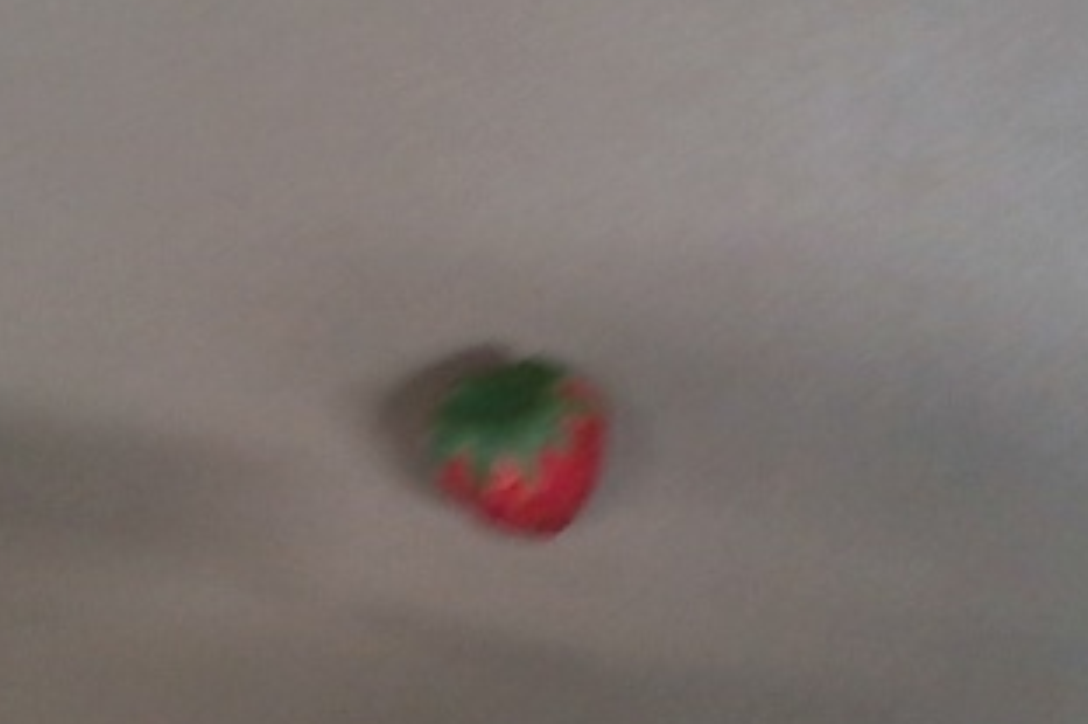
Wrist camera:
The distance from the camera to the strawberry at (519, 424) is 24 centimeters.
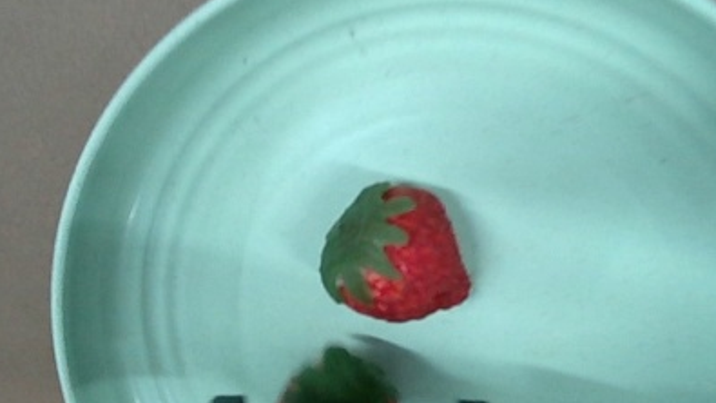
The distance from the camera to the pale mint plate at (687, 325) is 16 centimeters.
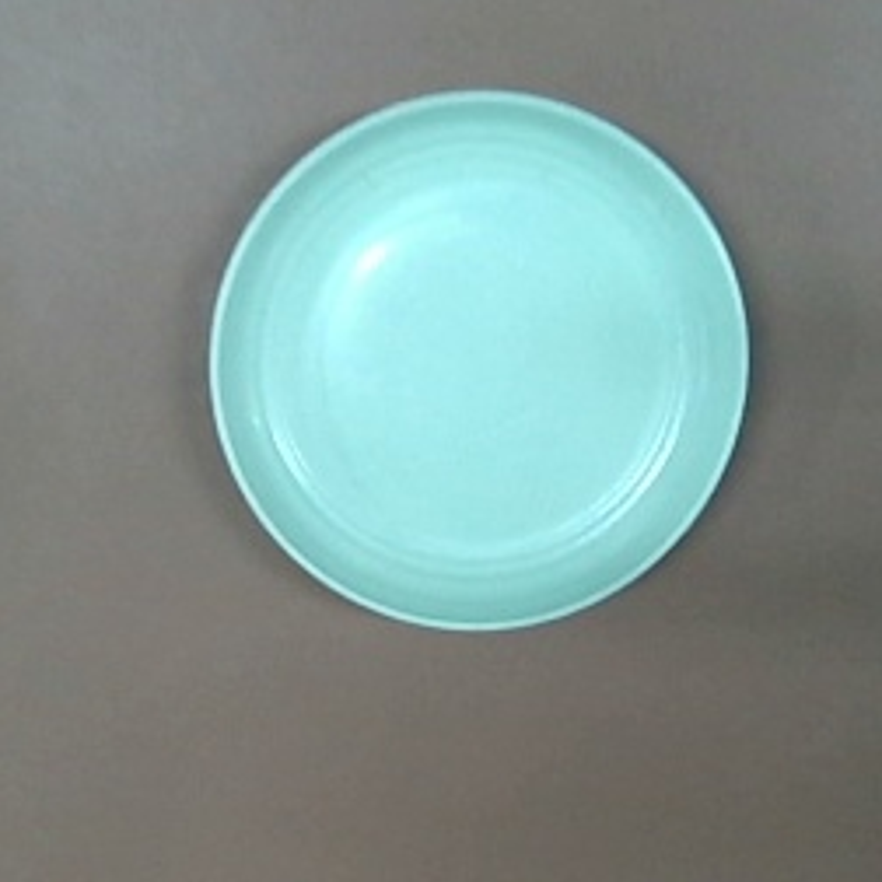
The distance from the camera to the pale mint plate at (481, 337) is 52 centimeters.
